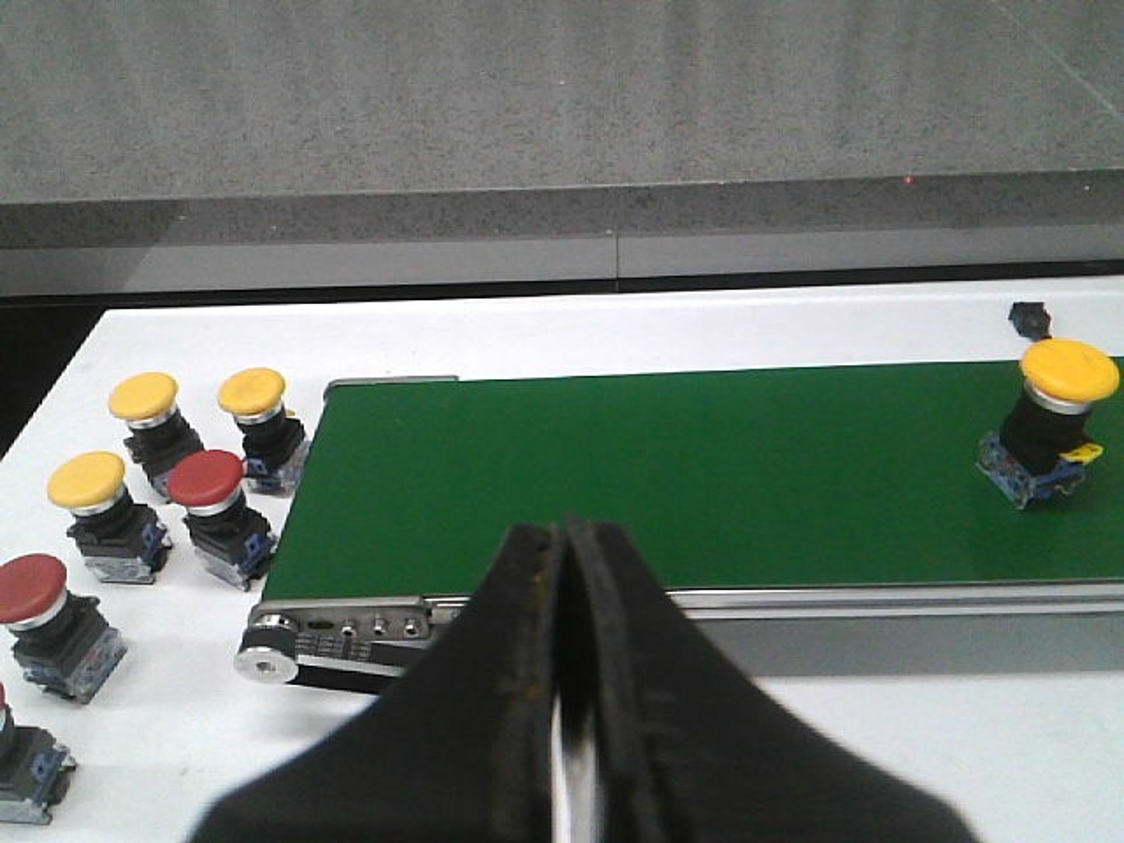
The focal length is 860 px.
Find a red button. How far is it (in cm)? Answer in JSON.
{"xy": [208, 475], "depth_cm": 44.7}
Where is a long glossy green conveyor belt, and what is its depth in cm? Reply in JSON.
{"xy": [798, 478], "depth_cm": 43.2}
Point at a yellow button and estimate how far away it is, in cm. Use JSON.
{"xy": [88, 482], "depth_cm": 44.8}
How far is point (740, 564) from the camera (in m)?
0.395
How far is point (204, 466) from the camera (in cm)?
45.2
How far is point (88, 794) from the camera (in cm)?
40.1
